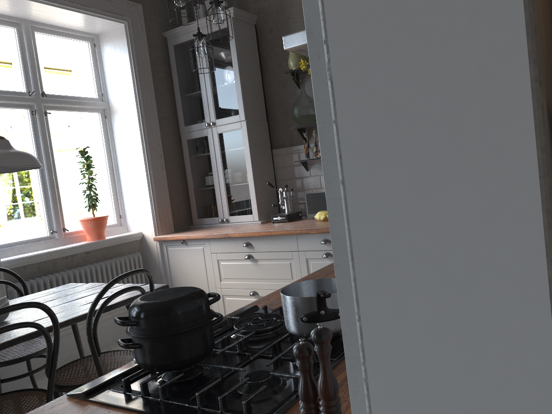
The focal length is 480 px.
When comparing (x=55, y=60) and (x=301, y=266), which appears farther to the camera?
(x=55, y=60)

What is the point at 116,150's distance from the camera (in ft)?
14.7

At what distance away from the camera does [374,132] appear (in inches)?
17.2

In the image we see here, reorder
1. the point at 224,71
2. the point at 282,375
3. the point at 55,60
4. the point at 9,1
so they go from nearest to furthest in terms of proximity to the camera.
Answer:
the point at 282,375
the point at 9,1
the point at 224,71
the point at 55,60

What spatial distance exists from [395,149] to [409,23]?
0.11m

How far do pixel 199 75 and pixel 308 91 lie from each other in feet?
3.38

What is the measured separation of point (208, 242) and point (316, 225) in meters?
0.99

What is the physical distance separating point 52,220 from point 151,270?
959 mm

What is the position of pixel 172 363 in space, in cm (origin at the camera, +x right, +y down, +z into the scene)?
(-25, 31, 96)

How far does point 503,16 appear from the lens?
1.22 ft

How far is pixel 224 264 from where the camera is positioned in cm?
397

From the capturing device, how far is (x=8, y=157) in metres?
2.24

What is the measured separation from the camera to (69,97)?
4.17 metres

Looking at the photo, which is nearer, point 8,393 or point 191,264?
point 8,393

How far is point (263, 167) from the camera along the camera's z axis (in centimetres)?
440

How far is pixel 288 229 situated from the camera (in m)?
3.58

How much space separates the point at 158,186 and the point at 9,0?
1797 millimetres

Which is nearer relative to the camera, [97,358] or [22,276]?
[97,358]

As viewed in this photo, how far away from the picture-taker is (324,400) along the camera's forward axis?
0.74 metres

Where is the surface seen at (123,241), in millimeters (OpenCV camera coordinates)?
(-1558, 313, 4302)

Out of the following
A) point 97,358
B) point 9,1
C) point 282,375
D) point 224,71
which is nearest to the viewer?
point 282,375

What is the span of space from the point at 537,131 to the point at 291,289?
90 cm

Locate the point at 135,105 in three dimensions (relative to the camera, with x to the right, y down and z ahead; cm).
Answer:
(-145, -91, 429)
